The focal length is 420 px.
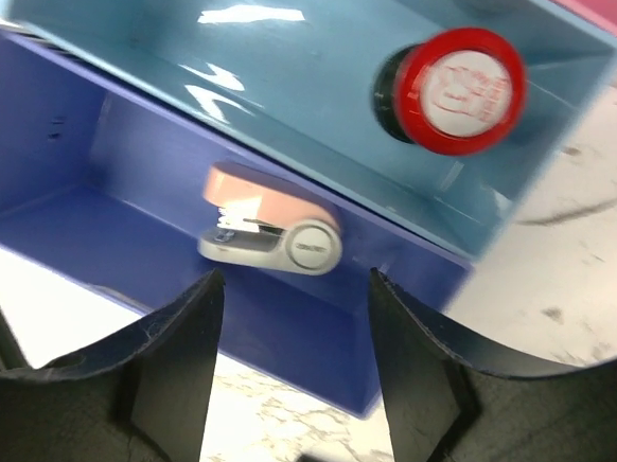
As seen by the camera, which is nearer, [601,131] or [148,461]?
[148,461]

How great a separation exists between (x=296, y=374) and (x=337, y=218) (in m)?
0.07

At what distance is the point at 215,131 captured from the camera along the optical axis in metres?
0.13

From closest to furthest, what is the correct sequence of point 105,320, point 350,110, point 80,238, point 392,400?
point 392,400, point 80,238, point 350,110, point 105,320

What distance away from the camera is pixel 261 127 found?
163 mm

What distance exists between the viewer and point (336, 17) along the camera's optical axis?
0.18 m

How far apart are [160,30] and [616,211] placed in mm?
231

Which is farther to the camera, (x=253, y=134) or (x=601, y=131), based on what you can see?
(x=601, y=131)

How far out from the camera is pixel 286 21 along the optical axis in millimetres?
183

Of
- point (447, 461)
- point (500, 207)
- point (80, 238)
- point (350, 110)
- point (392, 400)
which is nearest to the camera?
point (447, 461)

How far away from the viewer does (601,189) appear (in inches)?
7.75

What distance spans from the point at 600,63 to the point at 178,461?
0.15m

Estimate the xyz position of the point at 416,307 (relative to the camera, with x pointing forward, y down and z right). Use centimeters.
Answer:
(10.8, 2.0, 2.8)

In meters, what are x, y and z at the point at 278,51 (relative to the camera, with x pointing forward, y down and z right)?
(0.186, -0.082, -0.014)

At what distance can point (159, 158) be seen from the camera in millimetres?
205

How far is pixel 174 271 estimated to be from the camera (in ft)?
0.60

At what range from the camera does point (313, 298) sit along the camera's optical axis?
0.720 feet

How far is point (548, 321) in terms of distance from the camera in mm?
219

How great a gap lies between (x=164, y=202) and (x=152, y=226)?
0.01 m

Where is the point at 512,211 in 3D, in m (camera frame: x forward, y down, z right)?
(0.129, -0.006, 0.063)

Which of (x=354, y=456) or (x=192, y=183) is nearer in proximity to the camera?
(x=192, y=183)

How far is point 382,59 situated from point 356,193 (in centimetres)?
8.6
